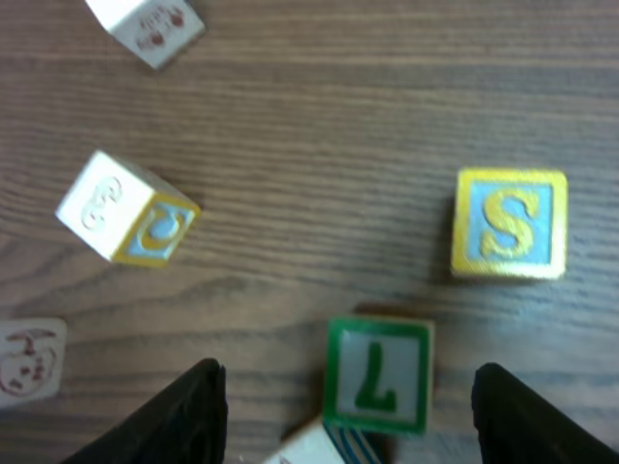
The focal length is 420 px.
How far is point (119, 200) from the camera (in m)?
0.15
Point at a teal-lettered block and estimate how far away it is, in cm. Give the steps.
Pixel: (379, 356)
Endpoints: (375, 430), (383, 318)
Size in pixels = √((383 − 375)² + (430 − 318)²) = 112 px
True size ≈ 3.1 cm
Depth = focal length × true size / size in pixels = 420 × 3.1 / 112 = 11.6 cm
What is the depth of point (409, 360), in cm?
11.6
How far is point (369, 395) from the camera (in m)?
0.12
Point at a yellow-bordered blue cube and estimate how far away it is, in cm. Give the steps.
Pixel: (511, 200)
Endpoints: (454, 221), (566, 225)
Size in pixels = √((566 − 454)² + (225 − 221)²) = 112 px
True size ≈ 3.0 cm
Depth = focal length × true size / size in pixels = 420 × 3.0 / 112 = 11.2 cm
